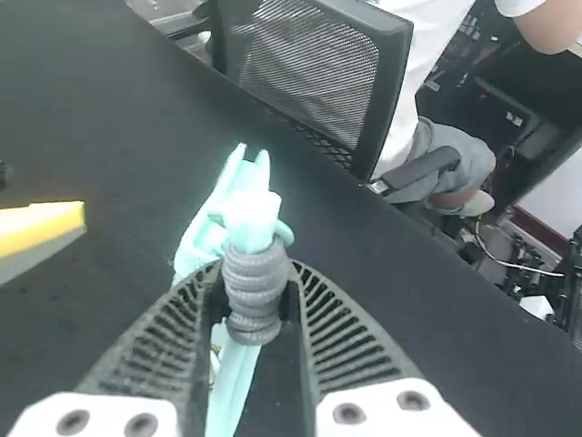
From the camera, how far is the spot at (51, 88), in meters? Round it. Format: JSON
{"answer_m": 0.51}
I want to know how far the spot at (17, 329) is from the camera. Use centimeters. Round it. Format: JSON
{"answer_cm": 33}
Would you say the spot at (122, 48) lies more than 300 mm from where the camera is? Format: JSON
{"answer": true}
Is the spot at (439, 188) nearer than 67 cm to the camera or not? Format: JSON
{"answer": false}
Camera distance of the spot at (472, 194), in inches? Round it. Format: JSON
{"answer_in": 57}
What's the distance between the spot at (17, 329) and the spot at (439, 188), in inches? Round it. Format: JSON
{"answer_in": 42}
